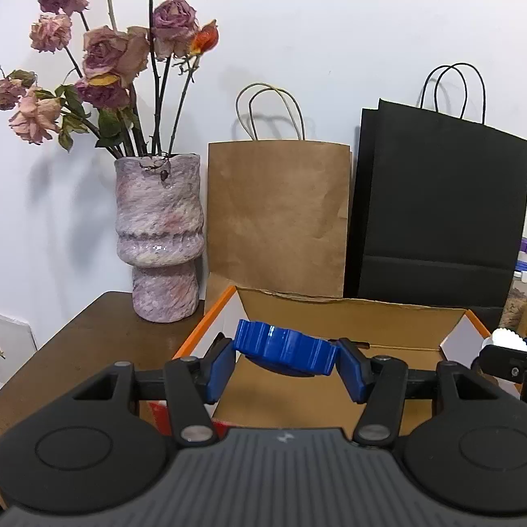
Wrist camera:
In real life, the one that is shorter in length out of the mottled vase and the blue ridged lid is the blue ridged lid.
The mottled vase, when compared with the blue ridged lid in the photo, sits on the left.
the on-screen vertical direction for getting the brown paper bag @ 278,198 to the blue ridged lid is down
Left/right direction to push the mottled vase to the brown paper bag @ 278,198: right.
In image terms, the vertical direction the blue ridged lid must move to reach the mottled vase is up.
the depth move for the mottled vase to reach the blue ridged lid, relative to the camera, is closer
In terms of distance from the viewer, the brown paper bag @ 278,198 is, compared with the blue ridged lid, farther.
